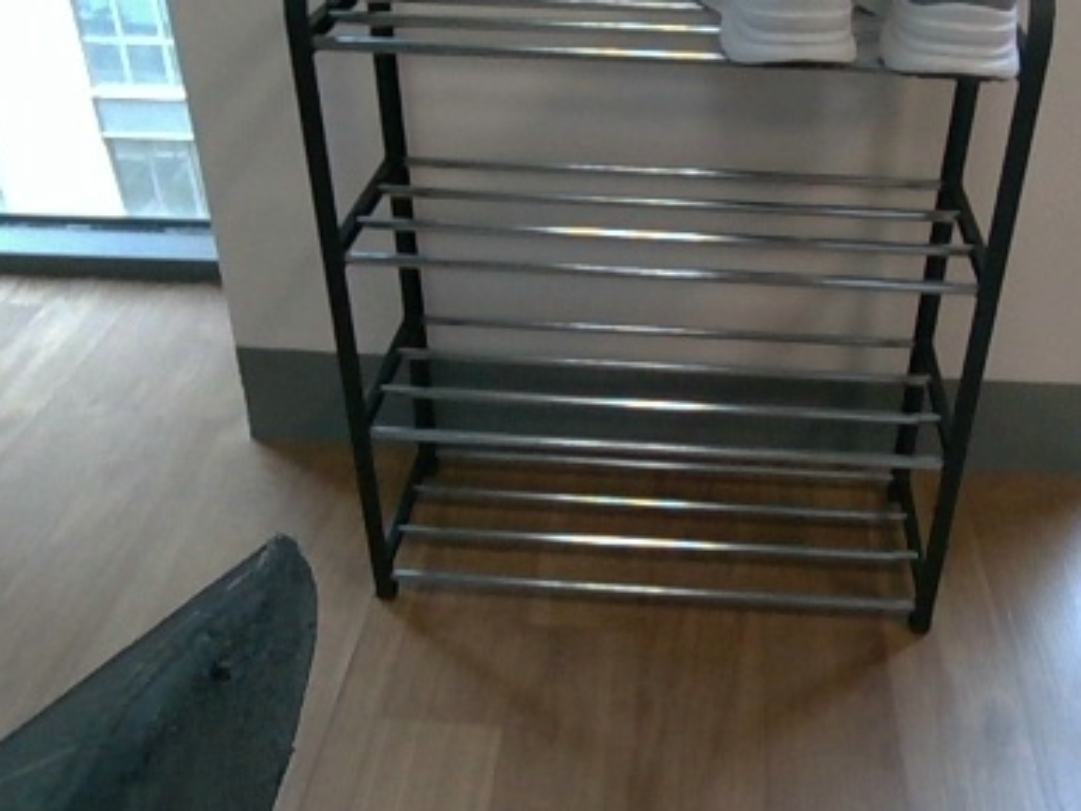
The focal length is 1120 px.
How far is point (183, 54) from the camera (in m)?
0.94
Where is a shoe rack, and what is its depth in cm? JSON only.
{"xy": [832, 478], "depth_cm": 107.7}
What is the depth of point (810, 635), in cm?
92.6
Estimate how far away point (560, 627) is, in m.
0.94
